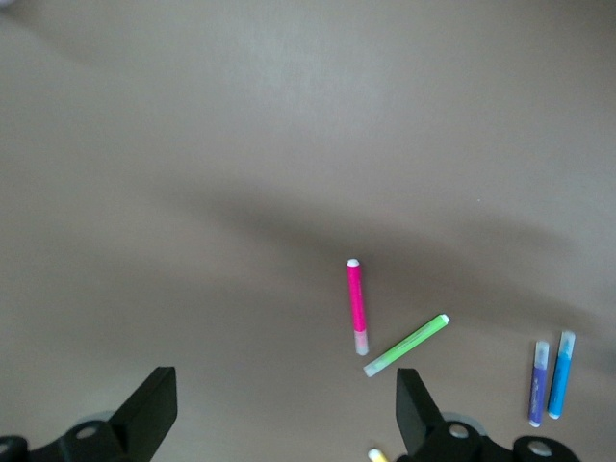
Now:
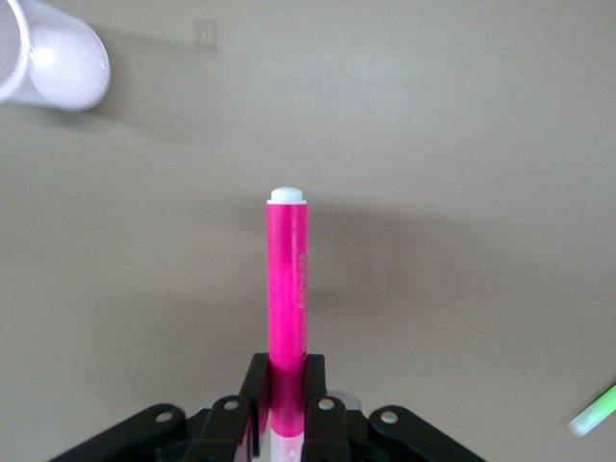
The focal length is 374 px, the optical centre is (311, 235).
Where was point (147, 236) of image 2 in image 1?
[35, 139]
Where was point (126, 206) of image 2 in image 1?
[19, 106]
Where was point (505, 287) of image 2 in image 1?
[332, 250]
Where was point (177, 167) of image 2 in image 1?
[76, 84]
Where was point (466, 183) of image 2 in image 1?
[316, 159]
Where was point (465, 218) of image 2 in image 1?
[310, 187]
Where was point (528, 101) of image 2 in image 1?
[372, 108]
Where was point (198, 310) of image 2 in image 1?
[72, 217]
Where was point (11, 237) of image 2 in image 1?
out of view
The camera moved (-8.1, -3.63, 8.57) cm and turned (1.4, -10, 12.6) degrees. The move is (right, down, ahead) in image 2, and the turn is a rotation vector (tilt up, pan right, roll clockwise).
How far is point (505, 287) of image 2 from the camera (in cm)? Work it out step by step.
Match in image 1: (332, 250)
Lens distortion: small
Without the rotation = (332, 250) rotated by (-1.4, 10, -12.6) degrees = (402, 247)
Disparity in x = 402 - 505 = -103 px
Pixels from centre = 402 - 311 = 91 px
Depth = (focal length * move right - pixels from centre * move ahead) / disparity = (374 * (-8.1) - 91 * 8.57) / (-103) = (-3029.4 - 779.87) / (-103) = -3809.27 / (-103) = 37.0 cm
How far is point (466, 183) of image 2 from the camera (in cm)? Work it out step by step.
Match in image 1: (316, 159)
Lens distortion: small
Without the rotation = (316, 159) rotated by (-1.4, 10, -12.6) degrees = (365, 161)
Disparity in x = 365 - 466 = -101 px
Pixels from centre = 365 - 311 = 54 px
Depth = (focal length * move right - pixels from centre * move ahead) / disparity = (374 * (-8.1) - 54 * 8.57) / (-101) = (-3029.4 - 462.78) / (-101) = -3492.18 / (-101) = 34.6 cm
